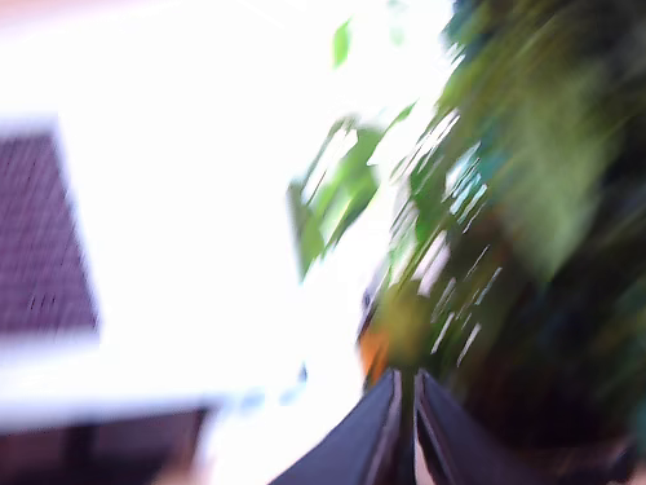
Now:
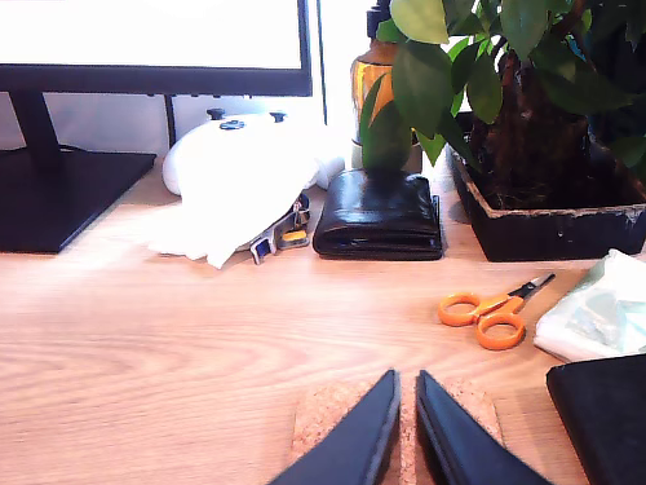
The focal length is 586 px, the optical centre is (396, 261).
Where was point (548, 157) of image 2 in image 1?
[528, 403]
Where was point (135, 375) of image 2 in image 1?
out of view
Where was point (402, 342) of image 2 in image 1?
out of view
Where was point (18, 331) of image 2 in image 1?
out of view
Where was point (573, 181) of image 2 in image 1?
[555, 421]
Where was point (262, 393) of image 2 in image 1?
out of view
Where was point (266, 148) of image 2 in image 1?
[278, 429]
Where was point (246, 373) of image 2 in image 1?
out of view
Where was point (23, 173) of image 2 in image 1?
[58, 469]
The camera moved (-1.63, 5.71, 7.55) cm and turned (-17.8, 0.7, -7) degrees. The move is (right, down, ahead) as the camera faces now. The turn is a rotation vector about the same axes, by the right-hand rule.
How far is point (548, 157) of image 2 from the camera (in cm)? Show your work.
Same point in image 1: (528, 403)
Lens distortion: small
Without the rotation = (528, 403) rotated by (17.8, -0.7, 7) degrees = (510, 233)
Shift in y = 233 - 157 = 76 px
Pixels from centre = 233 - 261 = -28 px
Depth = (focal length * move down - pixels from centre * move ahead) / shift = (586 * 5.71 - (-28) * 7.55) / 76 = (3346.06 - (-211.4)) / 76 = 3557.46 / 76 = 46.8 cm
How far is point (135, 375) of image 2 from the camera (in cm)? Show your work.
Same point in image 1: out of view, so can't triangulate
Depth: about 32.5 cm
